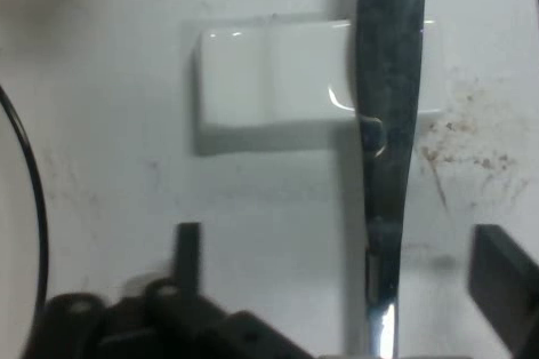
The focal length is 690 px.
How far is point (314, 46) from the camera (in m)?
0.201
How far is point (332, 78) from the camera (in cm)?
20.0
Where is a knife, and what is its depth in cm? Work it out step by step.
Location: (389, 17)
Opposite edges: (357, 101), (417, 104)
Apparent span = sqrt((417 - 357)^2 + (104 - 101)^2) = 60 px
Real span ≈ 1.7 cm
Depth = focal length * real span / apparent span = 690 * 1.7 / 60 = 19.6 cm
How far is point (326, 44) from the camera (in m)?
0.201
